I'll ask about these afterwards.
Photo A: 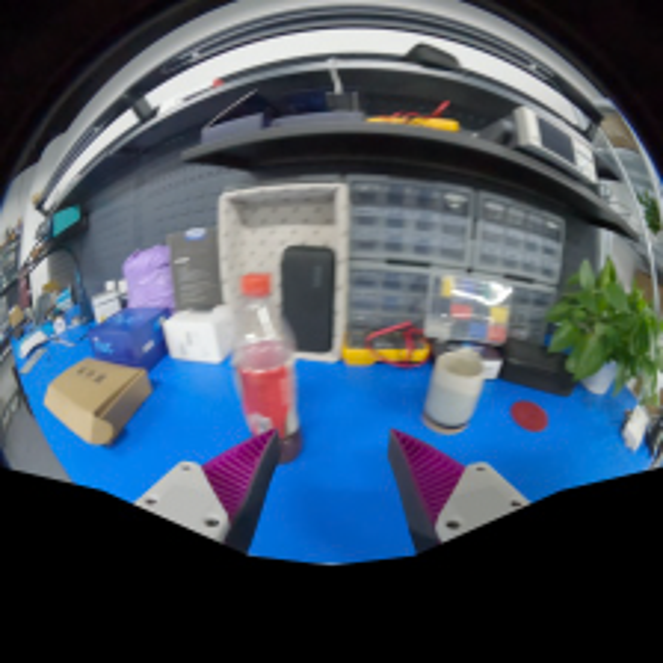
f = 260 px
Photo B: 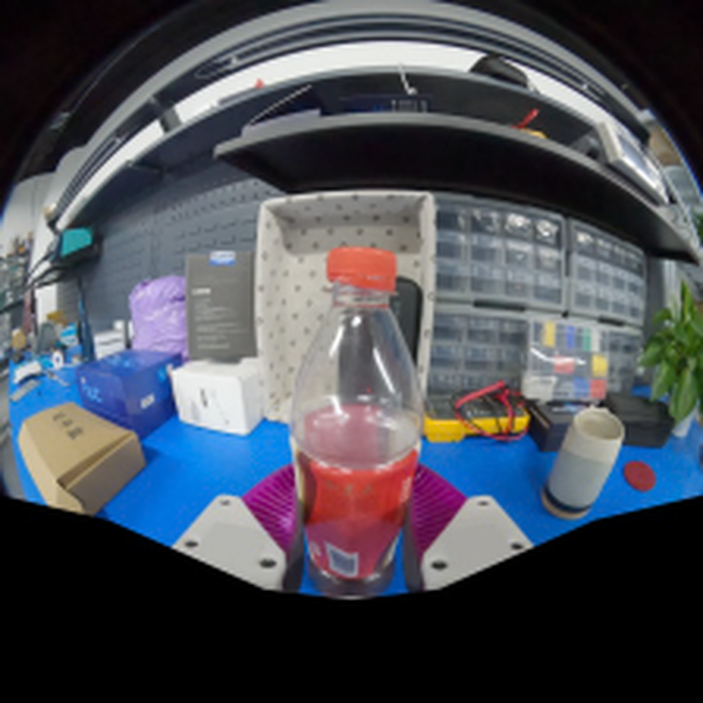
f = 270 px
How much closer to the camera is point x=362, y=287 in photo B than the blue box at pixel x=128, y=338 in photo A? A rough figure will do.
348 mm
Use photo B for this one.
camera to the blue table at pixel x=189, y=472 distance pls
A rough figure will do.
270 mm
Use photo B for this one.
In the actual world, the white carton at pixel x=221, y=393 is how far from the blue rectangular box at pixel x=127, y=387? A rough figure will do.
156 mm
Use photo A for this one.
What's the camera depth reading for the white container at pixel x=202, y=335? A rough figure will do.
509 mm
